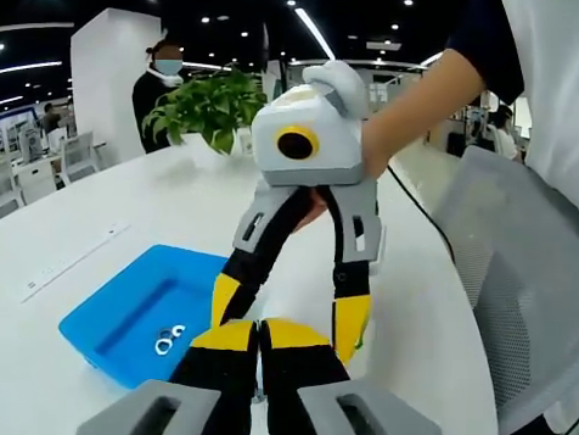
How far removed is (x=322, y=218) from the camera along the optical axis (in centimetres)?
46.1

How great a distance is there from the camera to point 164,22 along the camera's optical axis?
2.855m

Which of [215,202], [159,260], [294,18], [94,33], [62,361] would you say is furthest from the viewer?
[294,18]

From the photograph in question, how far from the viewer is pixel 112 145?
96.33 inches

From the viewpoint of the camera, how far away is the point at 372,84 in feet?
16.874

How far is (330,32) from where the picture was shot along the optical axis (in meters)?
4.180

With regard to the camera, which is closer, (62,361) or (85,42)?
(62,361)

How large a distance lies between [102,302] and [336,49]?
6.187 m

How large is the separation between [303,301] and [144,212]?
1.331ft

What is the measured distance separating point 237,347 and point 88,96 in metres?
3.725

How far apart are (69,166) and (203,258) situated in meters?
2.719

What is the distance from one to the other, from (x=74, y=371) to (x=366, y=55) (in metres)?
6.478

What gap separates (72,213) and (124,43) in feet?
10.338

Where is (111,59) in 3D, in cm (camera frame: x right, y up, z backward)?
(-207.7, 189.9, -207.6)

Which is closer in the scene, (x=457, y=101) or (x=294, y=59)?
(x=457, y=101)

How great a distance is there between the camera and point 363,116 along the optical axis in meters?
0.162

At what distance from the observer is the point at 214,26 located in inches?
138.83

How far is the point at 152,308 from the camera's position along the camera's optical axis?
248mm

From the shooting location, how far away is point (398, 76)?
16.161ft

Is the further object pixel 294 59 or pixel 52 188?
pixel 294 59

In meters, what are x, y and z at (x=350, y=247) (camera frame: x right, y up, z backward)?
(0.039, -0.019, -0.159)

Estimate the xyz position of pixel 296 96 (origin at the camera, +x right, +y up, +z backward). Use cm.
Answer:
(0.6, 7.7, -15.3)

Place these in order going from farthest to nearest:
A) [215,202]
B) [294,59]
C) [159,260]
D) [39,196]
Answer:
[294,59]
[39,196]
[215,202]
[159,260]
